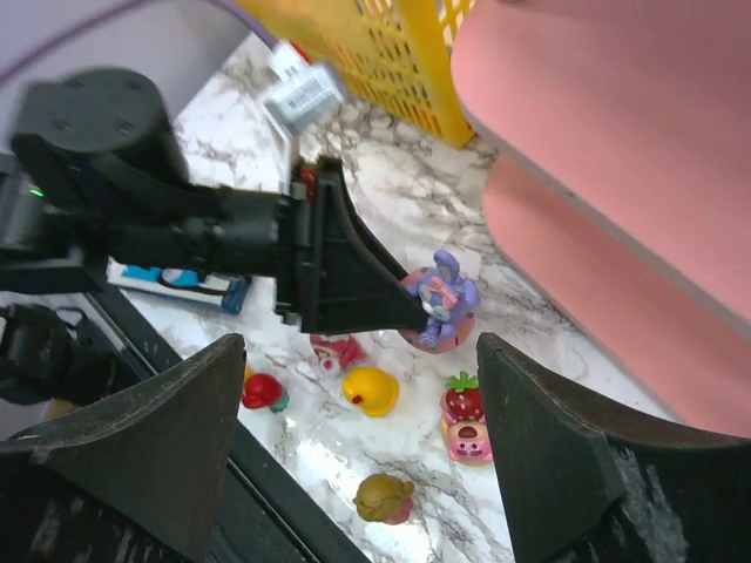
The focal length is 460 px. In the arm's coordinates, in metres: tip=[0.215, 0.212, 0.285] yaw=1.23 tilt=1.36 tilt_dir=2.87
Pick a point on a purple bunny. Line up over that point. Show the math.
Purple bunny: pixel (450, 298)
Where the gripper would land: (475, 443)
Gap right in the image ≈ 0.007 m, after correcting for the viewing angle (in raw pixels, the point is left of the landing spot)
Gap up in the image ≈ 0.077 m
Image right, in the arm's axes = (cos(yaw), sin(yaw)) = (cos(1.23), sin(1.23)) = (0.334, 0.942)
Image up, in the arm's axes = (-sin(yaw), cos(yaw)) = (-0.942, 0.334)
Move = gap right × image right + gap up × image up = 0.007 × (0.334, 0.942) + 0.077 × (-0.942, 0.334) = (-0.070, 0.032) m
Target = tip + move = (0.215, 0.212) + (-0.070, 0.032) = (0.145, 0.244) m
Distance to move = √((-0.070)² + 0.032²) = 0.077 m
Lined up to begin with (within 0.02 m)? 0.077 ≥ 0.02, so no
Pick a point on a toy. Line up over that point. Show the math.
Toy: pixel (384, 495)
Where the gripper would land: (475, 443)
Gap right in the image ≈ -0.070 m
Gap up in the image ≈ -0.034 m
Image right, in the arm's axes = (cos(yaw), sin(yaw)) = (cos(1.23), sin(1.23)) = (0.334, 0.942)
Image up, in the arm's axes = (-sin(yaw), cos(yaw)) = (-0.942, 0.334)
Move = gap right × image right + gap up × image up = -0.070 × (0.334, 0.942) + (-0.034) × (-0.942, 0.334) = (0.009, -0.077) m
Target = tip + move = (0.215, 0.212) + (0.009, -0.077) = (0.224, 0.135) m
Distance to move = √(0.009² + (-0.077)²) = 0.078 m
Lined up to begin with (within 0.02 m)? 0.078 ≥ 0.02, so no
